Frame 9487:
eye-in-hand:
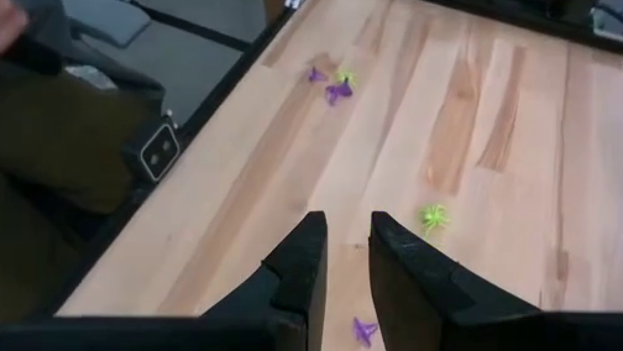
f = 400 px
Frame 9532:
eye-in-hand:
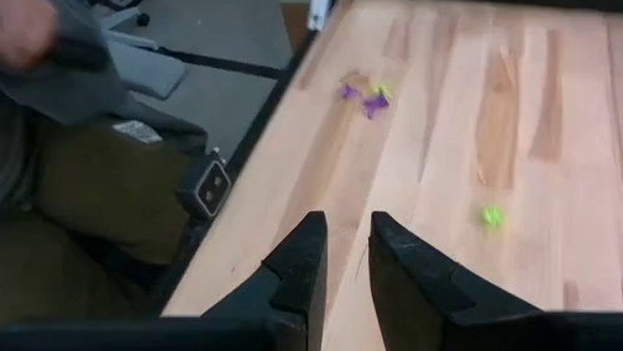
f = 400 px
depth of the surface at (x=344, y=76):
512 mm
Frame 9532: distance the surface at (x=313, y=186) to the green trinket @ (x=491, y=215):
174 mm
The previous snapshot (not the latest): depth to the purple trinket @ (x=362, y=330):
322 mm
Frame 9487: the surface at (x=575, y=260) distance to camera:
364 mm
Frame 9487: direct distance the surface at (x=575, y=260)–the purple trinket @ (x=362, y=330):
211 mm
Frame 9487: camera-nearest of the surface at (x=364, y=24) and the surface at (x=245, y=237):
the surface at (x=245, y=237)
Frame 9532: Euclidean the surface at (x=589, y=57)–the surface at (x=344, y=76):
303 mm
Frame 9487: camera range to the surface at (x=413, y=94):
479 mm
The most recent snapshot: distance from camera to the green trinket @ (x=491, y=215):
373 mm
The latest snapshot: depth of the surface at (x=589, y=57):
483 mm
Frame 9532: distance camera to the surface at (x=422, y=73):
499 mm
